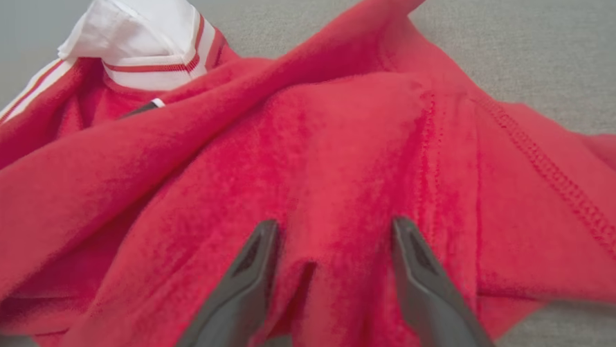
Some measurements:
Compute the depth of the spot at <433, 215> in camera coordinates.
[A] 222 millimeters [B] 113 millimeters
[B] 113 millimeters

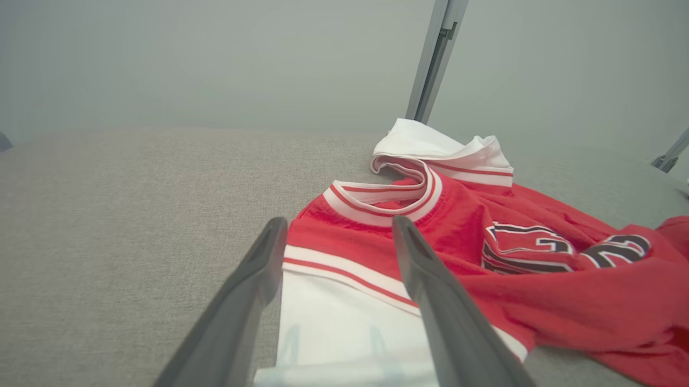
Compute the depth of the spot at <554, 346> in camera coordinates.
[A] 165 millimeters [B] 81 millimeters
[A] 165 millimeters

